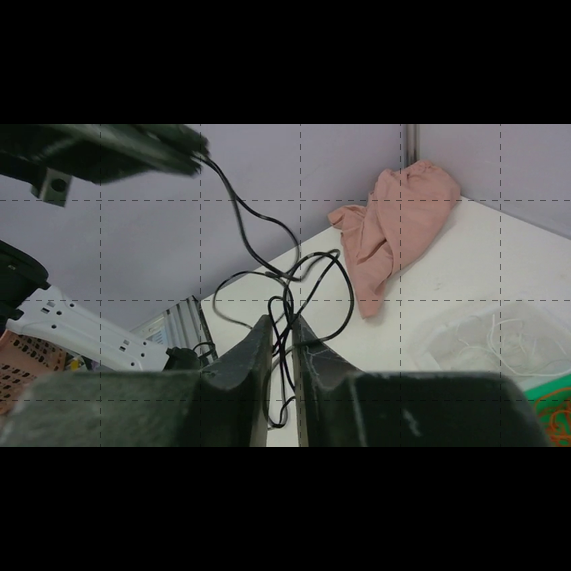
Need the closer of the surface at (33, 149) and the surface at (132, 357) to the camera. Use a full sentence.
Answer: The nearer to the camera, of the surface at (33, 149) and the surface at (132, 357), is the surface at (33, 149).
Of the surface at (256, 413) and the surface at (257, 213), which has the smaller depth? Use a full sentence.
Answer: For the surface at (256, 413) versus the surface at (257, 213), closer to the camera is the surface at (256, 413).
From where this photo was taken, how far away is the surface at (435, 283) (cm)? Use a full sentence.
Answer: The scene depth at the surface at (435, 283) is 57.4 centimetres.
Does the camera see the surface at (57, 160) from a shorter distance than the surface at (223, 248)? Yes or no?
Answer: Yes
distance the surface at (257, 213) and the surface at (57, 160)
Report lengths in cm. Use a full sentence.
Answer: The straight-line distance between the surface at (257, 213) and the surface at (57, 160) is 62.8 centimetres.
